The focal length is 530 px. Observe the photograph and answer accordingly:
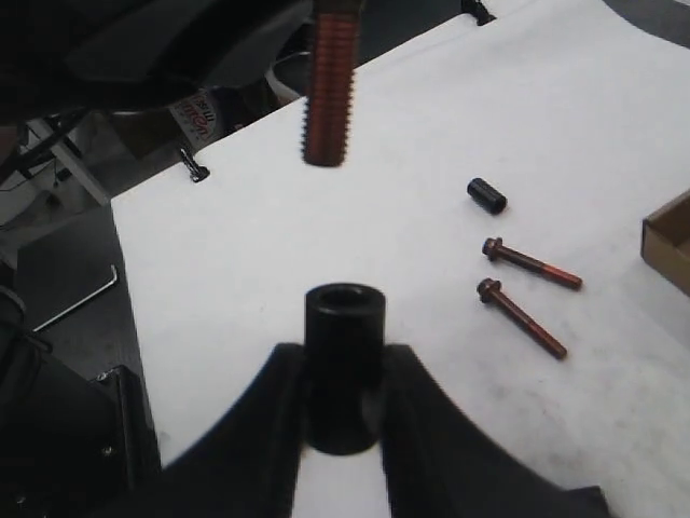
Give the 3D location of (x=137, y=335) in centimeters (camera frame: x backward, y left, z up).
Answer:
(-49.3, 19.4, -9.2)

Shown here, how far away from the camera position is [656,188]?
0.420 meters

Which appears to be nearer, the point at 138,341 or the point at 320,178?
the point at 138,341

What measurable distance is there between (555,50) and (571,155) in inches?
6.81

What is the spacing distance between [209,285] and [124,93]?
38.5 centimetres

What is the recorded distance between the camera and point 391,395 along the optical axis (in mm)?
100

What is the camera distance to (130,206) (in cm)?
63.6

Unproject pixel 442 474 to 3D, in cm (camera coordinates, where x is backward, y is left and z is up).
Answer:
(-7.0, -1.3, -3.1)

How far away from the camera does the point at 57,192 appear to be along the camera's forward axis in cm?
233.5

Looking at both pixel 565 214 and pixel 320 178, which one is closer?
pixel 565 214

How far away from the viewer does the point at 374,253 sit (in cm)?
46.5

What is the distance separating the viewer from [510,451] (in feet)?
1.064

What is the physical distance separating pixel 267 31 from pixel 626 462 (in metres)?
0.306

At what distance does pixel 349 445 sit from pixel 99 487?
0.356 metres

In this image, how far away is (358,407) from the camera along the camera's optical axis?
0.109 meters

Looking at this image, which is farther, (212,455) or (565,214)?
(565,214)

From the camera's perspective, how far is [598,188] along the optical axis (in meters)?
0.437

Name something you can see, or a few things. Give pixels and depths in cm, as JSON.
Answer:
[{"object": "upright black sleeve", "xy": [345, 325], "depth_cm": 10.4}]
